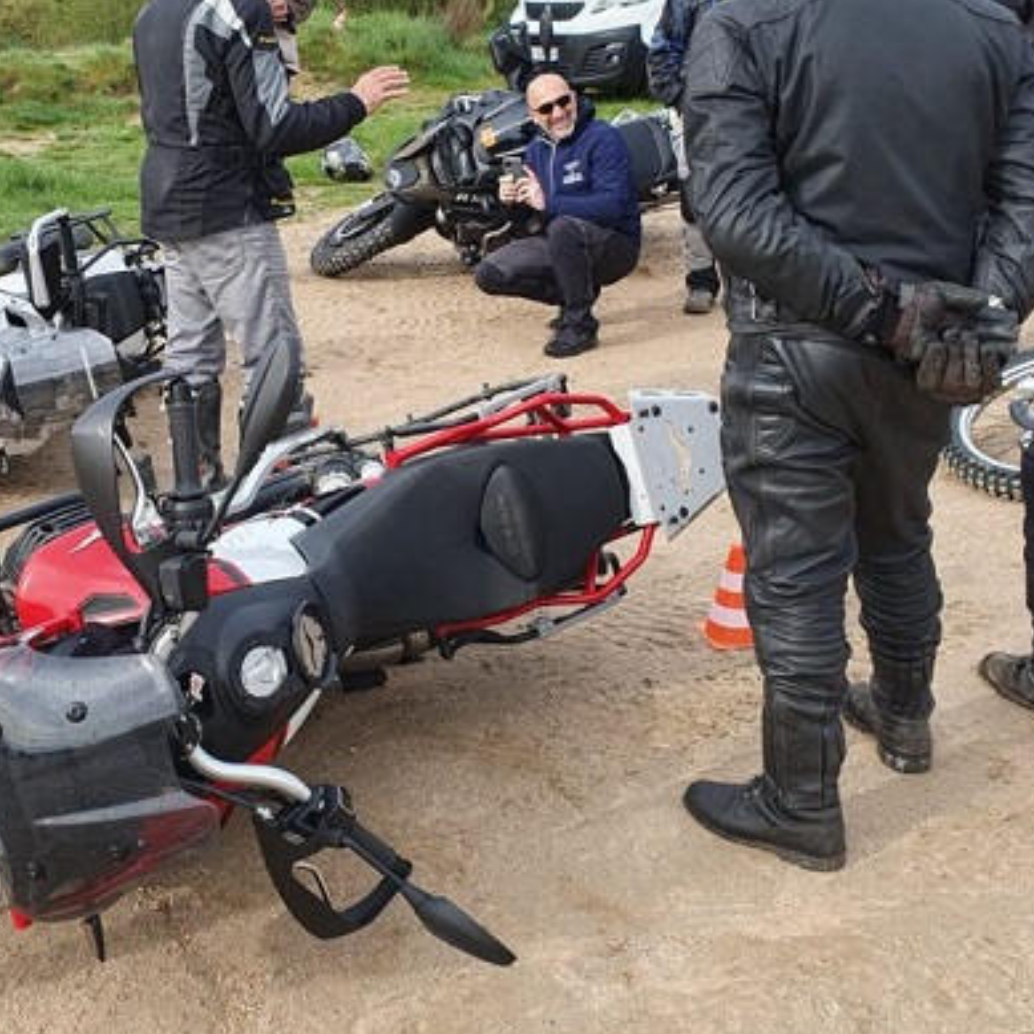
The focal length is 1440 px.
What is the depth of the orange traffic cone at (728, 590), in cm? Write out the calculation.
Edge pixels: (731, 543), (742, 650)
Physical size ≈ 28.5 cm
Size in the image = √((742 - 731)² + (650 - 543)²) = 108 px
Depth = focal length × physical size / size in the image = 1440 × 28.5 / 108 = 380.0 cm
